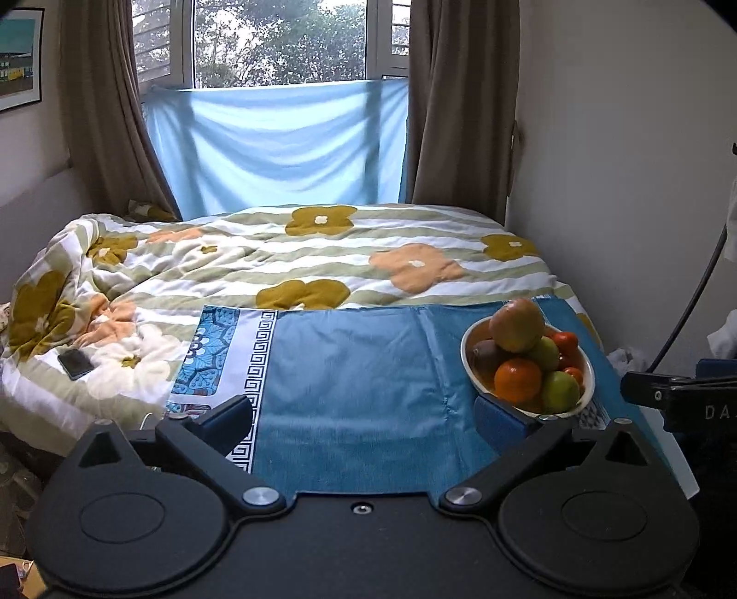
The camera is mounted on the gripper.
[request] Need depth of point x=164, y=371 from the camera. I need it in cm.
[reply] 68
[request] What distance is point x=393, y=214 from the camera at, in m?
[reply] 1.35
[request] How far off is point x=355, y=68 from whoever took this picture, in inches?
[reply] 52
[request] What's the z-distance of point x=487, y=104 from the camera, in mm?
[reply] 1306
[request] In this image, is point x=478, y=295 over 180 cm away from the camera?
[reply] Nope
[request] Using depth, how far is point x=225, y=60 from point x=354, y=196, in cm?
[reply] 100
